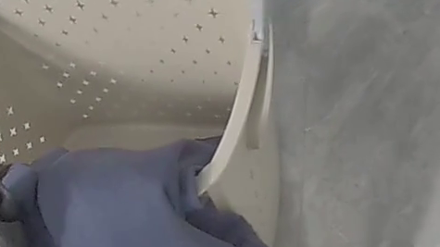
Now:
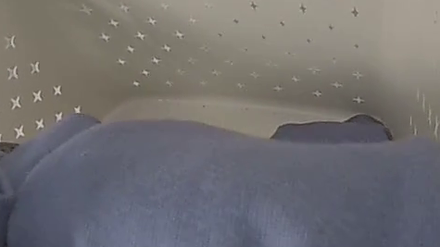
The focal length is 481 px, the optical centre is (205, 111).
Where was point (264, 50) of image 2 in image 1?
[173, 88]
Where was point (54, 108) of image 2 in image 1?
[25, 139]
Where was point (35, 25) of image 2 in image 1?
[9, 81]
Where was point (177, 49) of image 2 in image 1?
[113, 91]
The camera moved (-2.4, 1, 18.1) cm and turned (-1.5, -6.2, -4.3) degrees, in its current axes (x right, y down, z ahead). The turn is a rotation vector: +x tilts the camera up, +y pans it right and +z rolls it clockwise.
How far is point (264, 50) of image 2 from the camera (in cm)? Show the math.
Same point in image 1: (173, 88)
Lens distortion: small
With the camera's turn undone = (173, 88) rotated by (1.5, 6.2, 4.3) degrees = (227, 75)
Parallax in x = 227 − 264 = -37 px
Pixels from centre = 227 − 205 = 22 px
Depth = (focal length × move right − pixels from centre × move ahead) ÷ parallax = (481 × (-2.4) − 22 × 18.1) ÷ (-37) = (-1154.4 − 398.2) ÷ (-37) = -1552.6 ÷ (-37) = 42.0 cm
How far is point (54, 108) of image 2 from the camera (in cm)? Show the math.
Same point in image 1: (25, 139)
Lens distortion: too large to triangulate
Depth ≈ 47.8 cm
